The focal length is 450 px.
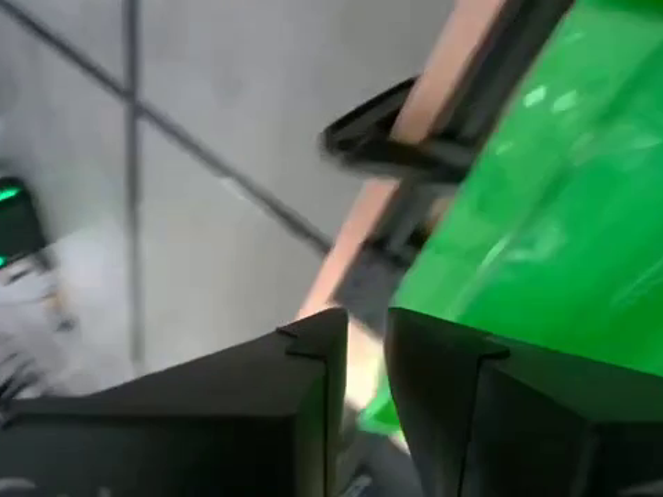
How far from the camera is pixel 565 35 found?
5.87 inches

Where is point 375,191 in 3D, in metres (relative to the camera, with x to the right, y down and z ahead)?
(0.023, -0.030, 0.233)

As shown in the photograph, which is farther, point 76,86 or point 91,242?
point 91,242

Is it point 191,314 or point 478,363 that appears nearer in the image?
point 478,363

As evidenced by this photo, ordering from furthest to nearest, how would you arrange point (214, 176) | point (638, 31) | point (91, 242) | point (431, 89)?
point (91, 242)
point (214, 176)
point (431, 89)
point (638, 31)

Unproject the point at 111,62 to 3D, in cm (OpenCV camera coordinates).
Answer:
(-71.1, -60.0, 143.0)

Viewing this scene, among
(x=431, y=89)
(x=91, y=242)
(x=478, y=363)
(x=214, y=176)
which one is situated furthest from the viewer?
(x=91, y=242)

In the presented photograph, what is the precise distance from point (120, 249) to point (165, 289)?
0.974 feet

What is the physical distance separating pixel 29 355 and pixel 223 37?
4.107m

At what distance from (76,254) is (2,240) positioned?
565 millimetres

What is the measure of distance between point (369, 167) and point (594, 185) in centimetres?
8.9

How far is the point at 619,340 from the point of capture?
0.193 metres

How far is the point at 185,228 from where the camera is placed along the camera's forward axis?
5.372 ft

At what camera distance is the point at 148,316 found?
2.197m

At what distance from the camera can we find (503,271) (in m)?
0.193

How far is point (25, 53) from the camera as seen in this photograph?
5.547 feet

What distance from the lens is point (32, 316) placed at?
3321 mm

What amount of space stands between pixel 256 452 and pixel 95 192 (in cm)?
212.5

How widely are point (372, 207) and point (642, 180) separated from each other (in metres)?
0.118

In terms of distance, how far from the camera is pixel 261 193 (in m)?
1.330

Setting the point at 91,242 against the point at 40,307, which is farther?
the point at 40,307

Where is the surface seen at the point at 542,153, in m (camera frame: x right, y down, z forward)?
(0.081, -0.036, 0.172)

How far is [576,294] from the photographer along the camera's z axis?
0.631ft
